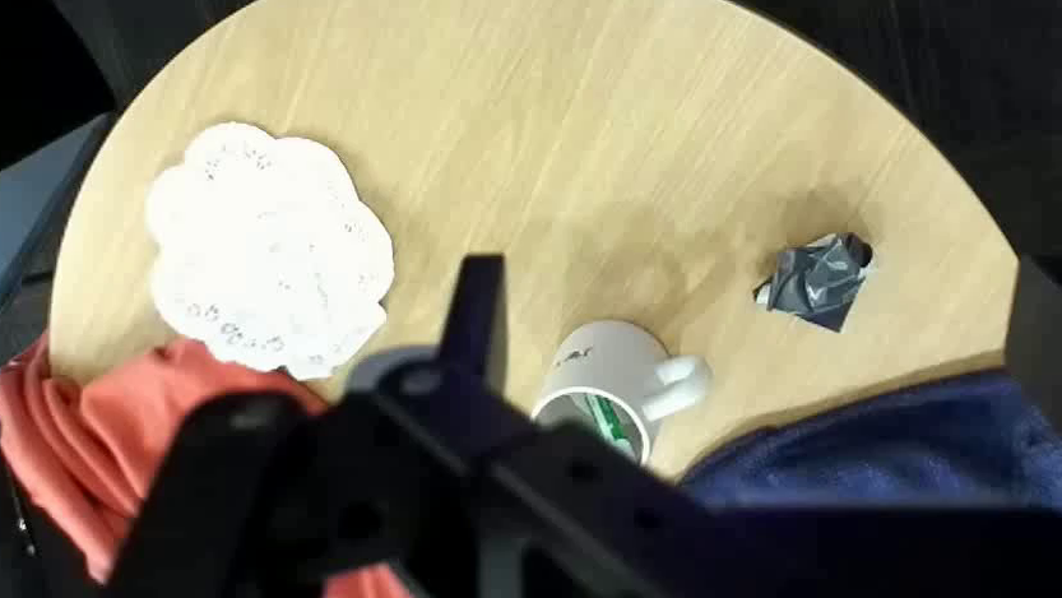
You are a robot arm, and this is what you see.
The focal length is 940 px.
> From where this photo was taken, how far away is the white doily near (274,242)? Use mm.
788 millimeters or so.
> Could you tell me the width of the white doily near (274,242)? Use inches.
The white doily near (274,242): about 8.9 inches.
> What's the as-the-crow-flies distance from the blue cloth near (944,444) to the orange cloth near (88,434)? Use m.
It comes to 0.744 meters.
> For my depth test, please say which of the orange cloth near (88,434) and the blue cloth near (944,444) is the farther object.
The orange cloth is the farther one.
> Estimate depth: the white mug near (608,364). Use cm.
Estimated at 69.2 centimeters.
